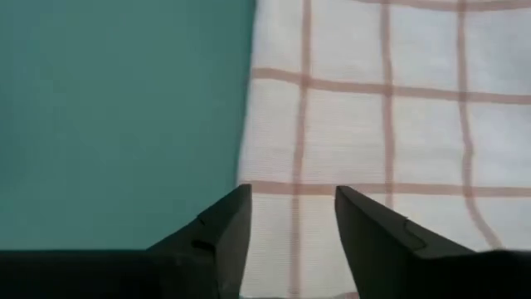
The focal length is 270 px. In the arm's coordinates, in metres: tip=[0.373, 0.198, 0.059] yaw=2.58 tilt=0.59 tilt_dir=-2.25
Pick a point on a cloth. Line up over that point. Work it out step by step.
Cloth: at (390, 104)
Where the gripper would land: (276, 202)
Error right in the picture ~ 0.081 m
Error up in the picture ~ 0.068 m
Picture right, in the arm's axes = (cos(yaw), sin(yaw)) = (cos(2.58), sin(2.58)) = (-0.846, 0.533)
Picture up, in the arm's axes = (-sin(yaw), cos(yaw)) = (-0.533, -0.846)
Move = error right * picture right + error up * picture up = 0.081 * (-0.846, 0.533) + 0.068 * (-0.533, -0.846) = (-0.105, -0.014) m
New position = tip + move = (0.373, 0.198) + (-0.105, -0.014) = (0.268, 0.184) m
Distance to move = sqrt((-0.105)**2 + (-0.014)**2) = 0.106 m
Lined up to begin with (within 0.02 m)? 0.106 >= 0.02, so no
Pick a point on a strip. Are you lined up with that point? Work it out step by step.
Strip: at (262, 73)
Where the gripper would land: (276, 202)
Error right in the picture ~ -0.009 m
Error up in the picture ~ 0.086 m
Picture right, in the arm's axes = (cos(yaw), sin(yaw)) = (cos(2.58), sin(2.58)) = (-0.846, 0.533)
Picture up, in the arm's axes = (-sin(yaw), cos(yaw)) = (-0.533, -0.846)
Move = error right * picture right + error up * picture up = -0.009 * (-0.846, 0.533) + 0.086 * (-0.533, -0.846) = (-0.038, -0.078) m
New position = tip + move = (0.373, 0.198) + (-0.038, -0.078) = (0.335, 0.120) m
Distance to move = sqrt((-0.038)**2 + (-0.078)**2) = 0.087 m
Lined up (within 0.02 m)? 0.087 >= 0.02, so no
